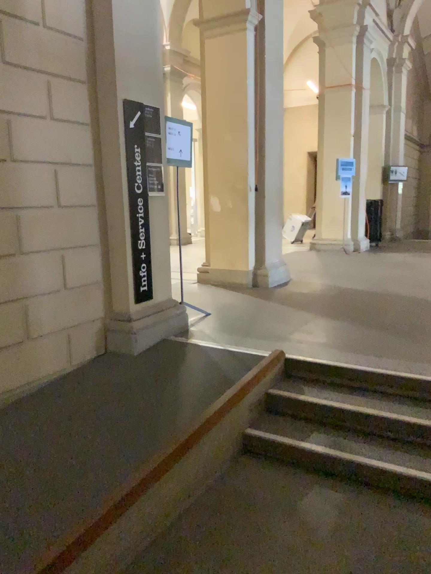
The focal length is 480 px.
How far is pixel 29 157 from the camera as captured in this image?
2971 millimetres

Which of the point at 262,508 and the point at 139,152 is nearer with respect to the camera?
the point at 262,508

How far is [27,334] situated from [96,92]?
172 cm

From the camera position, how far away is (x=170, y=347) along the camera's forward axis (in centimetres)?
373

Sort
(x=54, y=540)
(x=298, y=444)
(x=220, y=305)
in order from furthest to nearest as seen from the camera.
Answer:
(x=220, y=305) → (x=298, y=444) → (x=54, y=540)

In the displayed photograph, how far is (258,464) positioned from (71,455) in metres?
1.05

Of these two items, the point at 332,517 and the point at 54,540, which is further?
the point at 332,517

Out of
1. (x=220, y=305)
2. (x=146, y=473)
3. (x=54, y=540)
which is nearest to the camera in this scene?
(x=54, y=540)

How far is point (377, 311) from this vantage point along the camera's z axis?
4.41 metres

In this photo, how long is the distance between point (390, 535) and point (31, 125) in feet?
9.78

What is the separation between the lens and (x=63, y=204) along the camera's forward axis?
3.23 metres

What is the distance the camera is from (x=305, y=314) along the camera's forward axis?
173 inches

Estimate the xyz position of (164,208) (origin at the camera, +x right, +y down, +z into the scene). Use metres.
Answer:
(-0.43, -0.62, 3.89)

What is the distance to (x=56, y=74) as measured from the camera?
3104mm

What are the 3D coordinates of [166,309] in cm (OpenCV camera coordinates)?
(-42, 20, 399)

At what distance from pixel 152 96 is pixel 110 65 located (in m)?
0.48

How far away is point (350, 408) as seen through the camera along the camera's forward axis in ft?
9.41

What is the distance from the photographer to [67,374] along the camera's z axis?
3322mm

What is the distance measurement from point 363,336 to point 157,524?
7.52 ft

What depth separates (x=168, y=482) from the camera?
2.25m

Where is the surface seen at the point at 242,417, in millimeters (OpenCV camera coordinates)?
(157, 794, 2893)

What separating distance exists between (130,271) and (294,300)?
1.80 m

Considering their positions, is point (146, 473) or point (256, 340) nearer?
point (146, 473)
